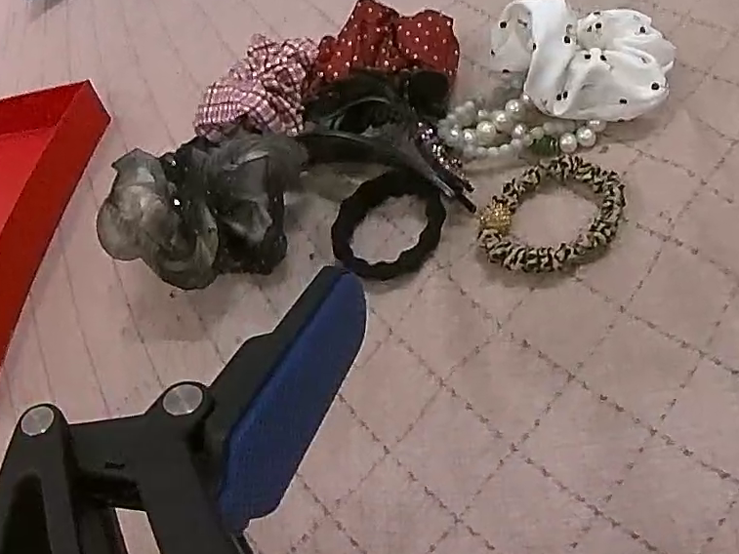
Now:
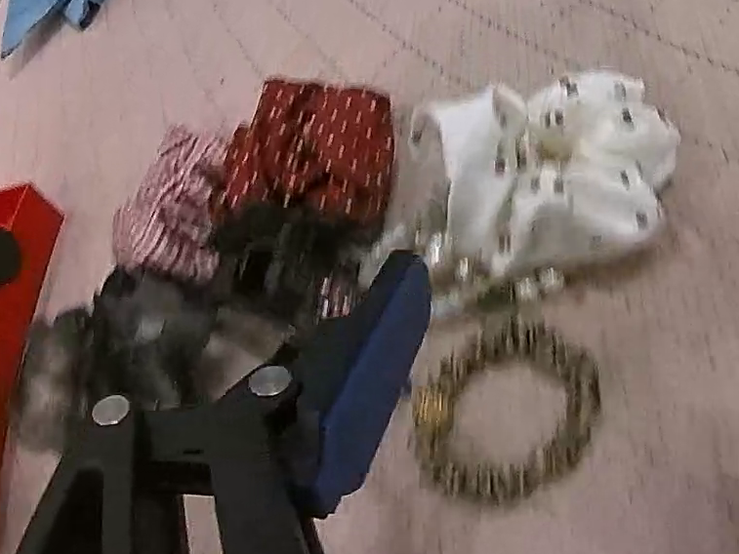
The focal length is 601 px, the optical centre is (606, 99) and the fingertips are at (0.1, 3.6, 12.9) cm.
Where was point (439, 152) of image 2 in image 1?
[522, 32]
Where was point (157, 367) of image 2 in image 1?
[258, 183]
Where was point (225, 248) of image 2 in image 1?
[319, 112]
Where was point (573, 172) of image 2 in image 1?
[611, 54]
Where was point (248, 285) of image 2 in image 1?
[341, 134]
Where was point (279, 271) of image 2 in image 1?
[379, 117]
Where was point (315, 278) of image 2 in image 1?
[412, 121]
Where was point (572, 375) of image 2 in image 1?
[606, 188]
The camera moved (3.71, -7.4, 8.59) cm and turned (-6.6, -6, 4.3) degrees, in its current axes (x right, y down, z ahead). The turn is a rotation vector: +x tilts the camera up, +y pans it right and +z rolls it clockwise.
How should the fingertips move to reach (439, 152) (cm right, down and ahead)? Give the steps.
Same point in image 1: (522, 32)
Lens distortion: small
Corrected for the turn = (522, 32) rotated by (6.6, 6, -4.3) degrees = (577, -34)
Parallax in y = -34 − 152 = -186 px
Pixels from centre = -34 − 99 = -133 px
Depth = (focal length × move down − pixels from centre × move ahead) ÷ parallax = (601 × (-7.4) − (-133) × 8.59) ÷ (-186) = (-4447.4 − (-1142.47)) ÷ (-186) = -3304.93 ÷ (-186) = 17.8 cm
Right of the camera ≈ -5.1 cm
Down from the camera ≈ 1.6 cm
From the fingertips = (right, down, depth) − fingertips = (-5.1, 1.6, 17.8) − (0.1, 3.6, 12.9) = (-5.2, -2.0, 4.9) cm
Would the fingertips close on that exact spot? no
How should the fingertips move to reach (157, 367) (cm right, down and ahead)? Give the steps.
Same point in image 1: (258, 183)
Lens distortion: too large to triangulate
Depth ≈ 15.0 cm
Right of the camera ≈ -15.7 cm
Down from the camera ≈ 9.3 cm
From the fingertips = (right, down, depth) − fingertips = (-15.7, 9.3, 15.0) − (0.1, 3.6, 12.9) = (-15.8, 5.7, 2.1) cm
Would the fingertips close on that exact spot? no
